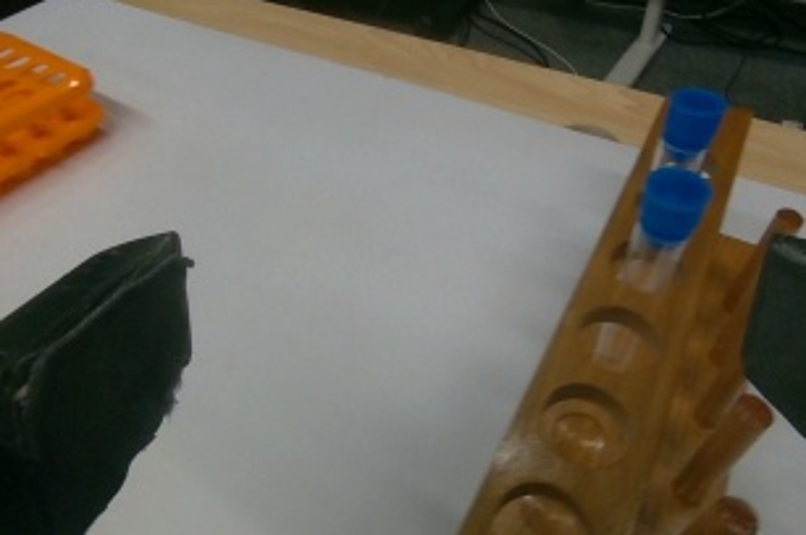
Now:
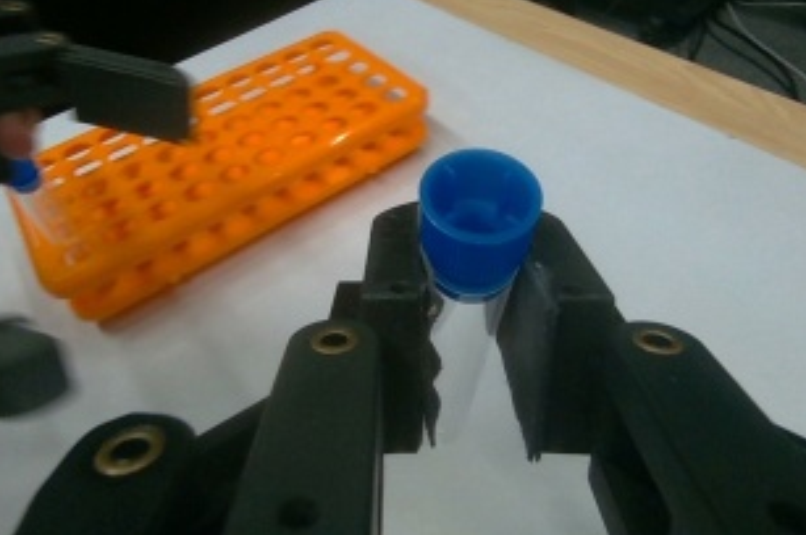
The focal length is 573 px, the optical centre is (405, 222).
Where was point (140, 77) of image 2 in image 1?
out of view
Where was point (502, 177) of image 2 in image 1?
moved
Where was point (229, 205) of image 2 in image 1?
out of view
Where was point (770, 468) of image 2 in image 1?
on the gripper
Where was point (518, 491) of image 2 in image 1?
hidden
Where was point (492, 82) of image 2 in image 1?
[184, 64]
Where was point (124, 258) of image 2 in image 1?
out of view
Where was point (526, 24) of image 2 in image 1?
[232, 15]
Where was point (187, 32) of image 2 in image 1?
out of view
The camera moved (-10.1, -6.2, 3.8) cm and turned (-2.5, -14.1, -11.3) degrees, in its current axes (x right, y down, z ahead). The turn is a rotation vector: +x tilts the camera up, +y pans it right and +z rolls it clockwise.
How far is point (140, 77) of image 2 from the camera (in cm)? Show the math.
Match in image 1: out of view, so can't triangulate
Depth ≈ 17.5 cm
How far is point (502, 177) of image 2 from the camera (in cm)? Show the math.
Match in image 1: it moved, so can't triangulate
Depth ≈ 8.5 cm
